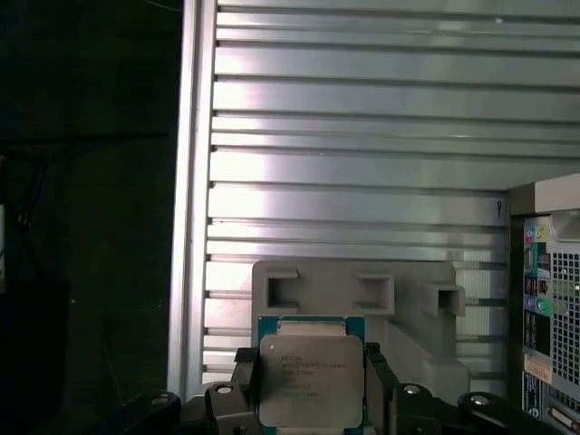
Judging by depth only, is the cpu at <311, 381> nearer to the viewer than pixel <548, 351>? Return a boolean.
true
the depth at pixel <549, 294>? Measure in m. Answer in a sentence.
The depth of pixel <549, 294> is 0.336 m.
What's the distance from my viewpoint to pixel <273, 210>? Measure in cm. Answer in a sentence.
The camera is separated from pixel <273, 210> by 39.4 cm.
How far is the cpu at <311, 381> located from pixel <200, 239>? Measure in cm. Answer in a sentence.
The straight-line distance between the cpu at <311, 381> and pixel <200, 239> is 27.1 cm.
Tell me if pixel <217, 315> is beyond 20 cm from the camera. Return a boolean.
true
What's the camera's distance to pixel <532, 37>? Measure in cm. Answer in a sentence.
Along the camera's viewing axis, pixel <532, 37> is 40.1 cm out.
